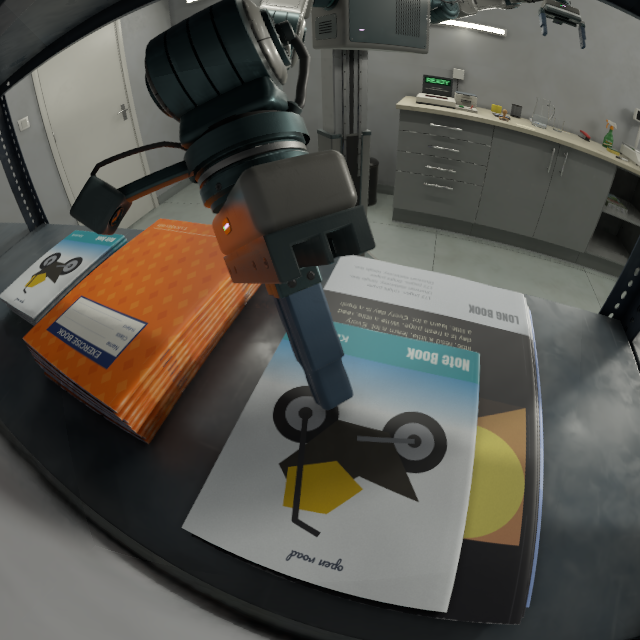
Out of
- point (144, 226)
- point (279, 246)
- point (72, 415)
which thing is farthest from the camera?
point (144, 226)

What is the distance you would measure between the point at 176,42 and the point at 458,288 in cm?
30.3

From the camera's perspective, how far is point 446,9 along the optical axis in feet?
2.061

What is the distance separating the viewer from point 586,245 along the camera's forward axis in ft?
6.003

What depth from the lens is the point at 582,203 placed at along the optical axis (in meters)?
1.659

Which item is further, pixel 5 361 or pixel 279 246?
pixel 5 361

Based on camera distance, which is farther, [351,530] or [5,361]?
[5,361]

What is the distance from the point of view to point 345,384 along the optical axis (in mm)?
193

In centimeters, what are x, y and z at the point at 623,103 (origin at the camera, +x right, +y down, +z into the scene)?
(232.8, -166.1, 138.9)

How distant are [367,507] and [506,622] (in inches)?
4.48

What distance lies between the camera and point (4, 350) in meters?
0.314

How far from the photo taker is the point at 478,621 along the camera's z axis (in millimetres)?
113

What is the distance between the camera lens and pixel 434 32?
1.683 metres

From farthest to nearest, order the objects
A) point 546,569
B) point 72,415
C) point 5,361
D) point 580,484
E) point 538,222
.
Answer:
1. point 538,222
2. point 5,361
3. point 72,415
4. point 580,484
5. point 546,569

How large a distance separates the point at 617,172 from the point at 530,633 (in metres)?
3.150

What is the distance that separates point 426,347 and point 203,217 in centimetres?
270.5

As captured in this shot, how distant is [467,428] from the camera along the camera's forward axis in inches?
7.81

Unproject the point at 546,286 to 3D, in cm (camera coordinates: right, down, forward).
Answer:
(149.1, -22.0, 183.7)

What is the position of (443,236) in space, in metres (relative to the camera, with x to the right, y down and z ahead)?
(0.893, -0.604, 2.248)

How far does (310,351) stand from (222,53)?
0.535ft

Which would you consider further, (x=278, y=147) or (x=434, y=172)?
(x=434, y=172)

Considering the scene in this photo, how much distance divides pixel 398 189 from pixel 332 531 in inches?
90.18

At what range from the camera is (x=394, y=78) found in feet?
6.723
